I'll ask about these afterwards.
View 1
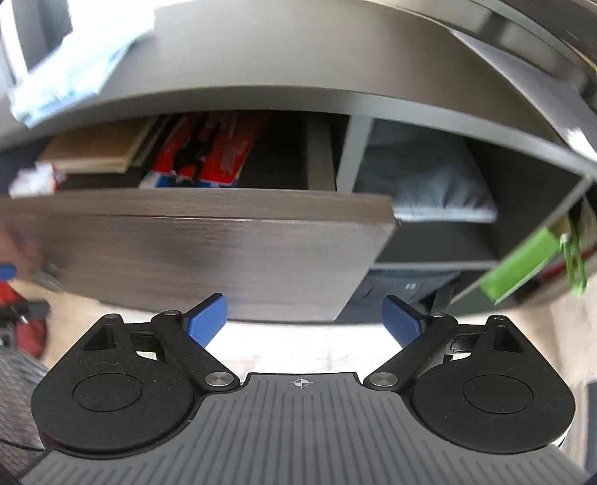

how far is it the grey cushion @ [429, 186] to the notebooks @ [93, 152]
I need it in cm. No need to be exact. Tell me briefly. Around 49 cm, point to point.
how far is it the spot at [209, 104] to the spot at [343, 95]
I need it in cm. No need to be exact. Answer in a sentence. I'd say 10 cm.
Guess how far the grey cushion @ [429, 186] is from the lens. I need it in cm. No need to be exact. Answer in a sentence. It's about 42 cm away.
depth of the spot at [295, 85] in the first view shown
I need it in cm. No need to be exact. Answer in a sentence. It's 17 cm away.
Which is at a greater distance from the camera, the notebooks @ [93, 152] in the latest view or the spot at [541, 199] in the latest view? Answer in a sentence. The spot at [541, 199] in the latest view is the farther one.
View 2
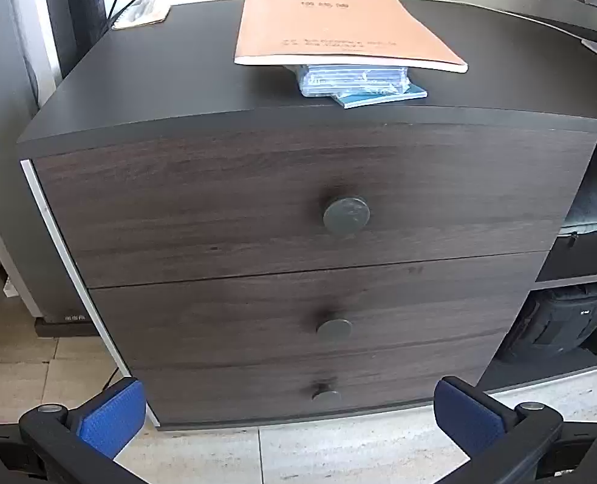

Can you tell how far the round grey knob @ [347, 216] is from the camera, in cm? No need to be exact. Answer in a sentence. It's about 42 cm away.
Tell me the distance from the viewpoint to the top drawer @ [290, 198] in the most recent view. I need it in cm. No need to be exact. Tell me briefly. Looks like 42 cm.
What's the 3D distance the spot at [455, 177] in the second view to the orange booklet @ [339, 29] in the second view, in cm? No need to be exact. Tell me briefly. Around 18 cm.
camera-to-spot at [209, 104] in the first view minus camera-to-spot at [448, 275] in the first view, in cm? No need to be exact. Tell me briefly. About -37 cm.
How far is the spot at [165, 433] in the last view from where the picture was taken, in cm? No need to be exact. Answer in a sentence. Its depth is about 75 cm.
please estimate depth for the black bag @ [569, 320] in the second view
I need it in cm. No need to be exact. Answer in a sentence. I'd estimate 70 cm.
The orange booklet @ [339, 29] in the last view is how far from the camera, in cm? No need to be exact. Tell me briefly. Approximately 40 cm.
